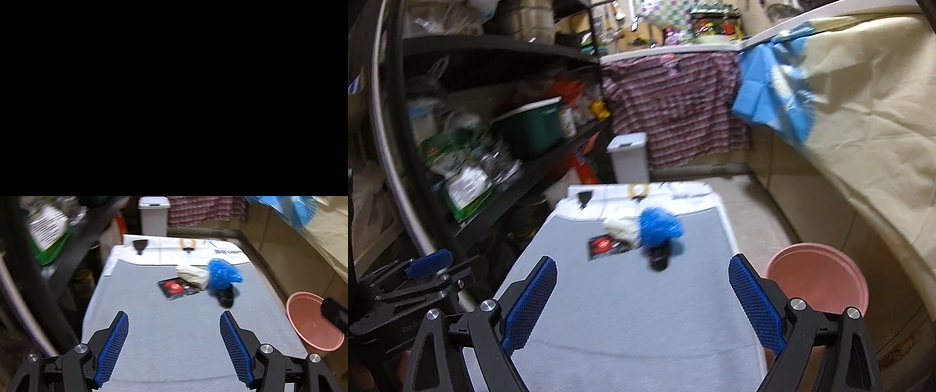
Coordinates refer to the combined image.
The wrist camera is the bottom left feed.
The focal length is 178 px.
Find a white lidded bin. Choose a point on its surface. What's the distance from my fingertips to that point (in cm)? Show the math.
Where the fingertips would meet: at (174, 314), depth ≈ 13.1 cm
White lidded bin: at (153, 216), depth ≈ 108.1 cm
Ahead = object depth - fingertip depth = 108.1 - 13.1 = 95.0 cm
Right of the fingertips ≈ -13.2 cm
Down from the fingertips ≈ -35.9 cm
Straight-line distance = √(ahead² + right² + down²) = √(95.0² + (-13.2)² + (-35.9)²) = 102.4 cm
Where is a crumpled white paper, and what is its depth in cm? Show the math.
Pixel: (192, 275)
Edge pixels: (178, 265), (207, 283)
Span in pixels = √((207 - 178)² + (283 - 265)²) = 34 px
True span ≈ 8.8 cm
Depth = focal length · true span / span in pixels = 178 · 8.8 / 34 = 46.1 cm
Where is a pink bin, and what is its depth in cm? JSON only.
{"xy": [315, 321], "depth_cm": 49.5}
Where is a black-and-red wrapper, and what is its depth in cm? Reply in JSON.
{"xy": [176, 289], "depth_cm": 44.7}
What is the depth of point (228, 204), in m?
1.242
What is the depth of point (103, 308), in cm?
36.6
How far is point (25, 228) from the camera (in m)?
0.154
